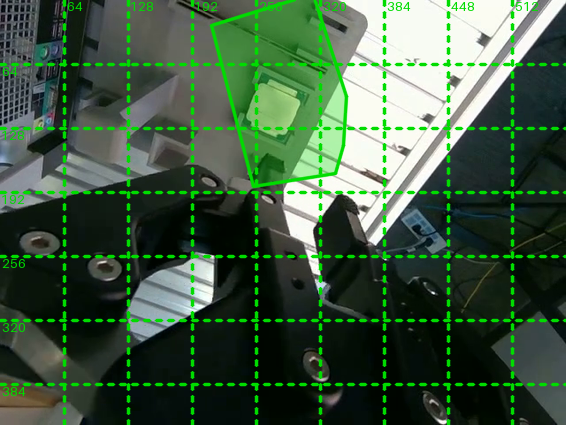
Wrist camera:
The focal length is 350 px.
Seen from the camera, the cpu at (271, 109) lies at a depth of 0.33 m.
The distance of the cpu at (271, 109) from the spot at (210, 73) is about 0.07 m.
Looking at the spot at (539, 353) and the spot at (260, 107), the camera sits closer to the spot at (260, 107).
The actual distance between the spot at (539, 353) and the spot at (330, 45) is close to 1.77 m.
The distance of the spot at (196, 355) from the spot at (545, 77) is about 1.38 m.
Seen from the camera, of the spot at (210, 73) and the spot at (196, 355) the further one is the spot at (210, 73).
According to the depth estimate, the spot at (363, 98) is 0.34 m from the camera.
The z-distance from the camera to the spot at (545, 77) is 1.07 m.
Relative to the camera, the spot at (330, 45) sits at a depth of 0.31 m.
